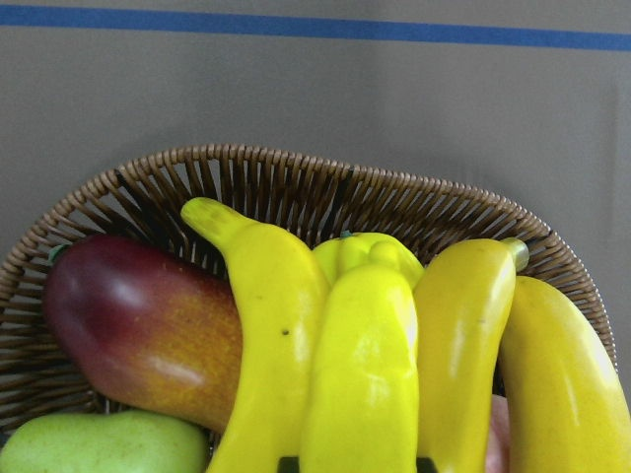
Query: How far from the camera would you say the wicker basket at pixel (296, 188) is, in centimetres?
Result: 21.8 cm.
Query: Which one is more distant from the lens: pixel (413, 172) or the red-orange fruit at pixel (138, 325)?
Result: Pixel (413, 172).
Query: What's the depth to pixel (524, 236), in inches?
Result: 8.9 in.
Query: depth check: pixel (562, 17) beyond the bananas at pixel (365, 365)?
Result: Yes.
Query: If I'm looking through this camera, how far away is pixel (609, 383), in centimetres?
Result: 15.9 cm.
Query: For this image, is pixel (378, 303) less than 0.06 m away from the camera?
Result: No.
